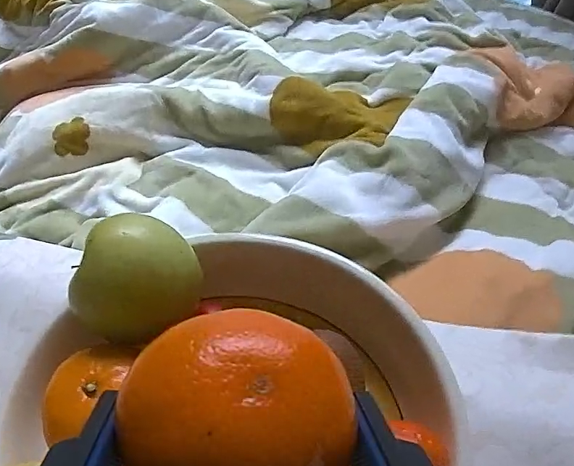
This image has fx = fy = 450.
| larger camera distance the striped quilt at (x=305, y=119) or the spot at (x=454, y=304) | the striped quilt at (x=305, y=119) |
| depth diff the green apple at (x=134, y=275) - the spot at (x=214, y=455) | 8 cm |
| 3D distance between the spot at (x=475, y=53) and the spot at (x=220, y=267) | 60 cm |
